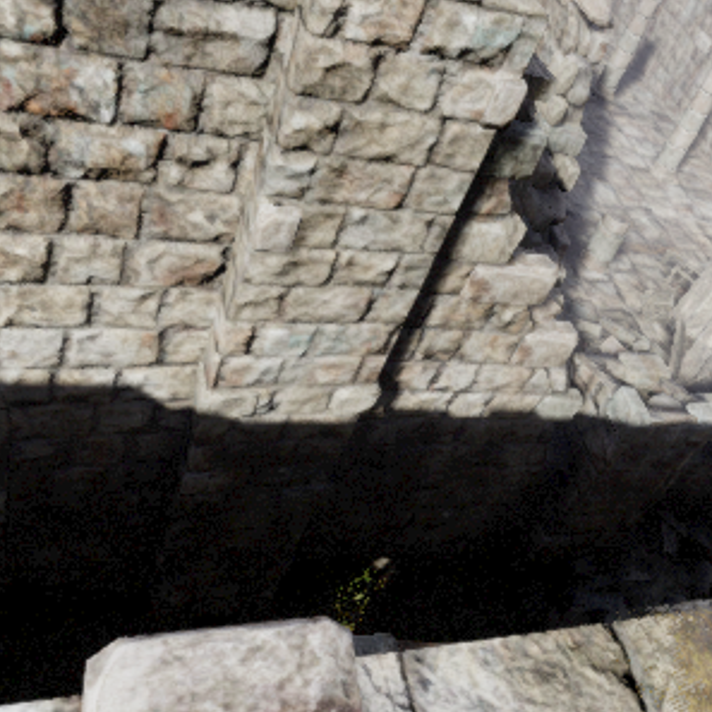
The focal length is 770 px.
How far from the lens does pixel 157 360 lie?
20.1 feet

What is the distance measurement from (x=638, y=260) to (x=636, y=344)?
3.78 metres

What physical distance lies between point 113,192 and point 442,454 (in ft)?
14.4

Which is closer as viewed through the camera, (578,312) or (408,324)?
(408,324)

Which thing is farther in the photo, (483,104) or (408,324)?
(408,324)

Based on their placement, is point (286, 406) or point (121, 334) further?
point (286, 406)

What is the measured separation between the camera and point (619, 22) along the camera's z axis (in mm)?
23517

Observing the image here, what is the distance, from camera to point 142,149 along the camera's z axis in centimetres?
471

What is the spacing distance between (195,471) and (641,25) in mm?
17698

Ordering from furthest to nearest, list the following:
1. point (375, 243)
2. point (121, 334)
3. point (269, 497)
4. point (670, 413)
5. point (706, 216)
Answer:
point (706, 216), point (670, 413), point (269, 497), point (121, 334), point (375, 243)

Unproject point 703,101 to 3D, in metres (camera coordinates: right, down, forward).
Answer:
(8.16, -6.03, 16.53)

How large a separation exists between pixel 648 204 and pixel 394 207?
556 inches

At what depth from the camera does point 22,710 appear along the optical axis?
1815 mm

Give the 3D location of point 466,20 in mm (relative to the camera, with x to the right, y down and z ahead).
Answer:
(606, -1831, 4039)

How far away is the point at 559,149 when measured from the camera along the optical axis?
10.5 metres

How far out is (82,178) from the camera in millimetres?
4808

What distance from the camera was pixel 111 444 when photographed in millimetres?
6798

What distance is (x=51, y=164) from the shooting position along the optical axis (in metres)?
4.71

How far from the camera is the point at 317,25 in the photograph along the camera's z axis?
155 inches

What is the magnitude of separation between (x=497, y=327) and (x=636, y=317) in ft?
27.2

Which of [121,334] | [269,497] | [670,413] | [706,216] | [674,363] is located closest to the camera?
[121,334]

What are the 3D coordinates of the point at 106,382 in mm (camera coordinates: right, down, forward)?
(-1757, 166, 6209)

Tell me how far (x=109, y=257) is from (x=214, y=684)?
388cm
